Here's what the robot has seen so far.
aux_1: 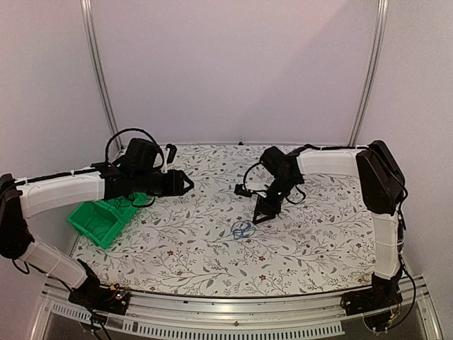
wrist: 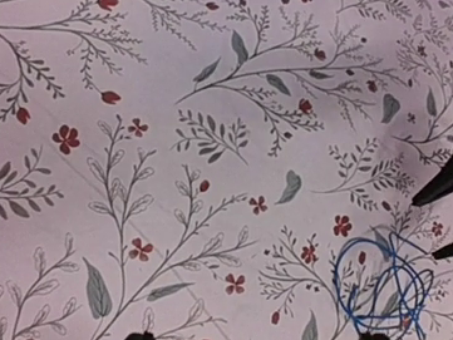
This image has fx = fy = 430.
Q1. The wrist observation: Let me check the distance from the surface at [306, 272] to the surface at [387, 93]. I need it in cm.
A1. Roughly 17.8cm.

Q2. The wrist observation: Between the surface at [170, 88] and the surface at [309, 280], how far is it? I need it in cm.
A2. Roughly 16.0cm.

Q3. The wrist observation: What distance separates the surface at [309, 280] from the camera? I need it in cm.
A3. Roughly 28.1cm.

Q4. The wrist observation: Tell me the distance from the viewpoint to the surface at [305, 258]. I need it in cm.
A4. Roughly 28.5cm.

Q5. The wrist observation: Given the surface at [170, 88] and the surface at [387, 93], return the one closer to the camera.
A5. The surface at [170, 88].

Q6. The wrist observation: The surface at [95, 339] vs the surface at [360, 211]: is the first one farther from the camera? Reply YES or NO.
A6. NO.

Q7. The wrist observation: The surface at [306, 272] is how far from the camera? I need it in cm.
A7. Roughly 28.2cm.

